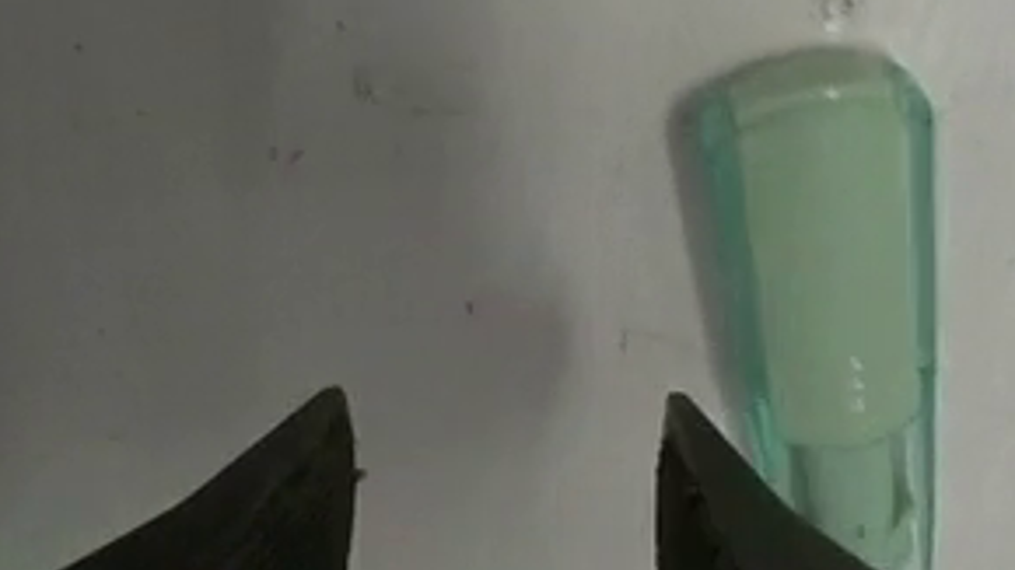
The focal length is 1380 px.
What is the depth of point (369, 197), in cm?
17.0
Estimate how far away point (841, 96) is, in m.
0.157
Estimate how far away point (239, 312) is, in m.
0.177
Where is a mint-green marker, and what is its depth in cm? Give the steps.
Location: (817, 148)
Edge pixels: (725, 318), (932, 315)
Apparent size = sqrt((932 - 725)^2 + (318 - 315)^2) = 207 px
Physical size: about 2.6 cm
Distance = focal length * physical size / apparent size = 1380 * 2.6 / 207 = 17.3 cm
